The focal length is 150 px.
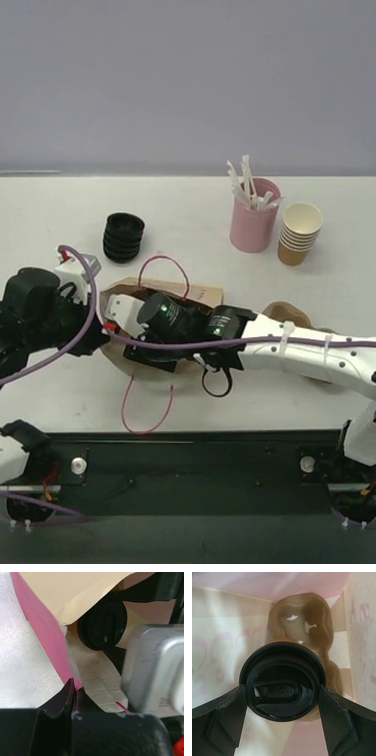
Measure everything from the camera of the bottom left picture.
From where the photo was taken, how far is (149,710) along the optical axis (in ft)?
0.22

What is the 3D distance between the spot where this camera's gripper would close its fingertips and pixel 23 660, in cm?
21.0

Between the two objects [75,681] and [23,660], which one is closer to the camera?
[75,681]

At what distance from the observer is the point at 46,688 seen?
0.33m

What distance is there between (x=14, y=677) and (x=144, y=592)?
0.28 metres

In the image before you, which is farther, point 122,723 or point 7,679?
point 7,679

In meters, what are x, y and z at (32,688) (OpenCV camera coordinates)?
(-0.131, 0.053, 0.322)

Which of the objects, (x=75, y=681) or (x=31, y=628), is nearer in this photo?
(x=75, y=681)

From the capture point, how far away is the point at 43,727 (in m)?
0.04

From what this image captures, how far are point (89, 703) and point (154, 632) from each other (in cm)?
5.0

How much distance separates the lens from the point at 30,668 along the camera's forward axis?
318 millimetres

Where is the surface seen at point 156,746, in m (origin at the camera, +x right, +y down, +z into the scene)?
(0.012, 0.016, 0.029)

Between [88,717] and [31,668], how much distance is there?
31.5cm

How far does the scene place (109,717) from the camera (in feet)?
0.11

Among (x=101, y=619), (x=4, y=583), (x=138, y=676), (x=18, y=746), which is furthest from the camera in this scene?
(x=4, y=583)

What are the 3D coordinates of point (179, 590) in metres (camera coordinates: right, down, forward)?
(0.075, -0.062, 0.134)

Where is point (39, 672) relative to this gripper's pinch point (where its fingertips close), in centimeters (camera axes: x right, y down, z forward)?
(-9.9, 0.0, 17.8)

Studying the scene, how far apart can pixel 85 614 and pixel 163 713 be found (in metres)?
0.17

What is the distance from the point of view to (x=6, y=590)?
28.8 centimetres

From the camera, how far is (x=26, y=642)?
1.020 feet

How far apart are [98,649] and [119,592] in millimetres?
85

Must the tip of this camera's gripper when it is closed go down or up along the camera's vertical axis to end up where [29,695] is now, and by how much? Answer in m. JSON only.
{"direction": "down", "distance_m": 0.050}

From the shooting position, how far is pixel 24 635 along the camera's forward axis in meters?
0.31

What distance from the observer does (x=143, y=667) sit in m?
0.06

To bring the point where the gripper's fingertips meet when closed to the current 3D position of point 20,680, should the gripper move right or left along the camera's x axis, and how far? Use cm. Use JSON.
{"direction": "left", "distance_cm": 13.7}

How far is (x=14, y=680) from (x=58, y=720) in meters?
0.30

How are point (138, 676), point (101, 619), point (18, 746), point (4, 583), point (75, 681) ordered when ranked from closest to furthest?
point (18, 746), point (138, 676), point (75, 681), point (101, 619), point (4, 583)
